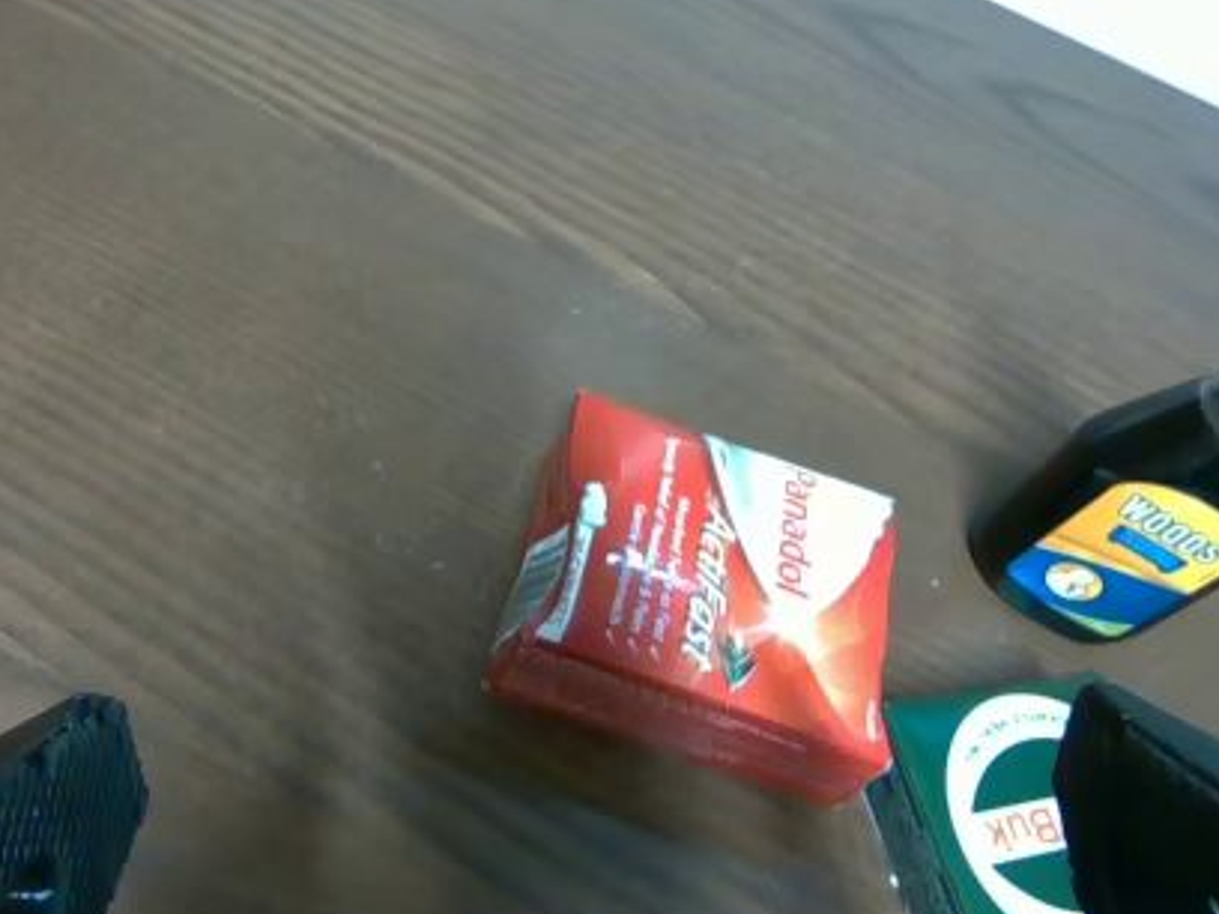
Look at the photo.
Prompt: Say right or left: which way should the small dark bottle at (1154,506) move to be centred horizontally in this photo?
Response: left

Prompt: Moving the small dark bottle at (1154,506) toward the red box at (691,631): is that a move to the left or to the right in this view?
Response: left

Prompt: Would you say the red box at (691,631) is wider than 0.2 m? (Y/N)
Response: N

